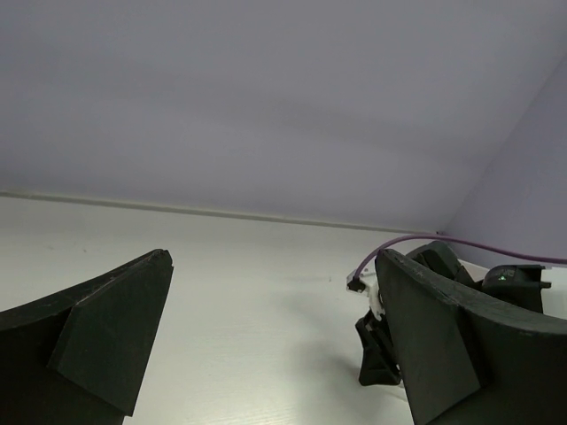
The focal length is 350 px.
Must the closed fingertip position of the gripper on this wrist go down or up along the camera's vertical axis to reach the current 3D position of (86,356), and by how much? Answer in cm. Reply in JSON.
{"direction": "down", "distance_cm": 2.0}

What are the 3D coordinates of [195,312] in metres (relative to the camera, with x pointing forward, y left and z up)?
(0.558, 0.146, -0.154)

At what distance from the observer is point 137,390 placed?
0.119 metres

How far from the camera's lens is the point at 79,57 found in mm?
591

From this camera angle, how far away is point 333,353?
57.4 cm

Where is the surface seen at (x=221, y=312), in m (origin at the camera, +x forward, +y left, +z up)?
(0.573, 0.108, -0.158)

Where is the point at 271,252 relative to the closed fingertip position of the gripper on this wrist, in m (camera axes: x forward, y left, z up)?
(0.598, 0.025, -0.060)

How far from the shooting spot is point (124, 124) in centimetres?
67.6

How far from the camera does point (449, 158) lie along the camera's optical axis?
931mm

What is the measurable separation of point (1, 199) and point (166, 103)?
35.4cm

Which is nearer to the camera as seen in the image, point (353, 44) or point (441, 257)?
point (441, 257)

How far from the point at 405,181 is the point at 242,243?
488mm

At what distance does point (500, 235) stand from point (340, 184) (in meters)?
0.462

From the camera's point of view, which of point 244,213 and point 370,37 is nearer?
point 370,37

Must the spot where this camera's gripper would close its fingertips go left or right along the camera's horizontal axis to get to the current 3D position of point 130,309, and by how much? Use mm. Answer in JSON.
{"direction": "left", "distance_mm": 45}

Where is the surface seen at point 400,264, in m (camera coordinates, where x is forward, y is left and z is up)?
(0.124, -0.041, -0.017)

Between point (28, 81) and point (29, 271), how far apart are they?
33.0 cm

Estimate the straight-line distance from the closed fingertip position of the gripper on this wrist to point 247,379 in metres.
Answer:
0.407

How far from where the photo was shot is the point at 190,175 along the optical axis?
776 mm

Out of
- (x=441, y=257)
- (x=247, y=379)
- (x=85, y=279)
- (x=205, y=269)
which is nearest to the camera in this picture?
(x=441, y=257)

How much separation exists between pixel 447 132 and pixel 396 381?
64.7 centimetres

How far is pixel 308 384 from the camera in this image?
20.19 inches

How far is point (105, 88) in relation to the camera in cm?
63.1

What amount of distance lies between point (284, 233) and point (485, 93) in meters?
0.595

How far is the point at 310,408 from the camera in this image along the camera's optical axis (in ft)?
1.586

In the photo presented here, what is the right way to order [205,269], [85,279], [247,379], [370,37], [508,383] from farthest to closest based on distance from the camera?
[370,37]
[205,269]
[85,279]
[247,379]
[508,383]
